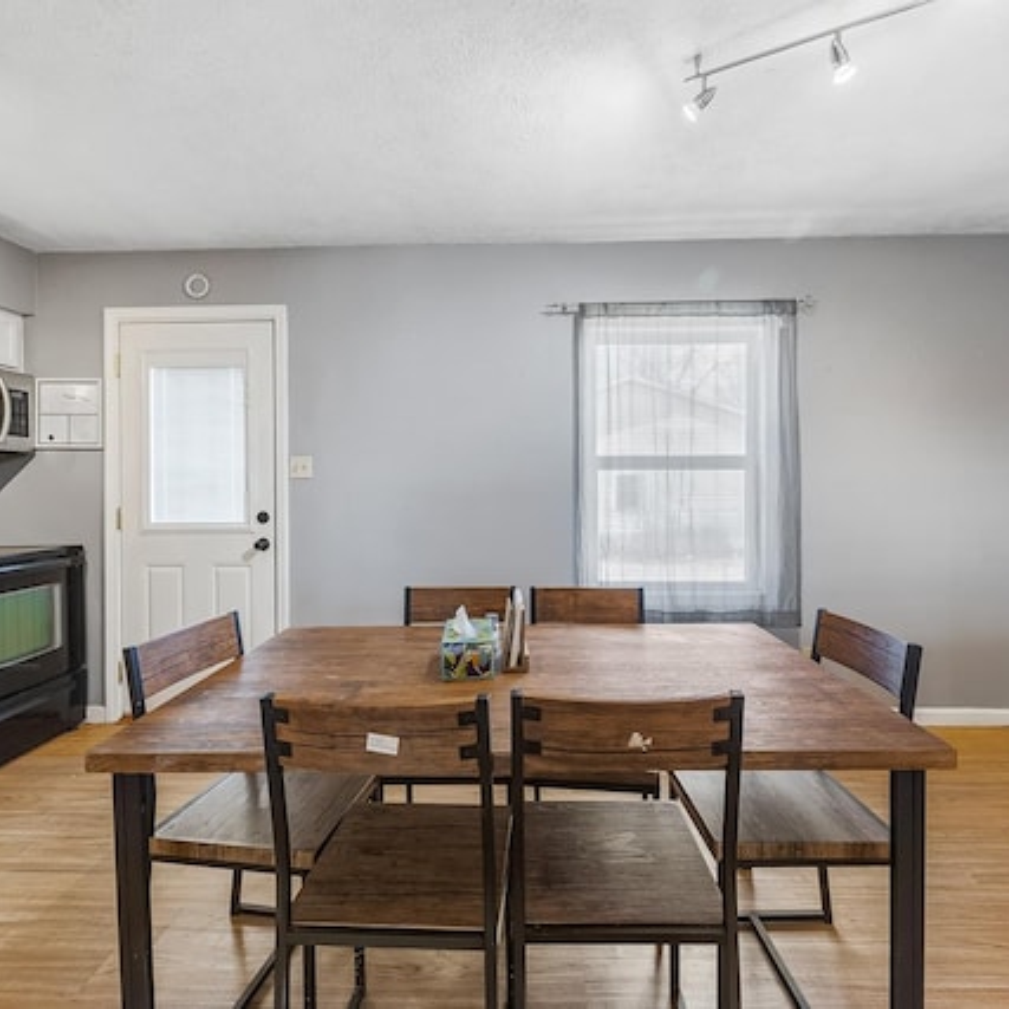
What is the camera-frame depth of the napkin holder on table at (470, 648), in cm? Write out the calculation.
Edge pixels: (460, 606), (460, 681)
Physical size across the line of sight ≈ 18.0 cm
Size in the image = 681 − 606 = 75 px
Focal length ≈ 720 px
Depth = focal length × physical size / size in the image = 720 × 18.0 / 75 = 172.8 cm
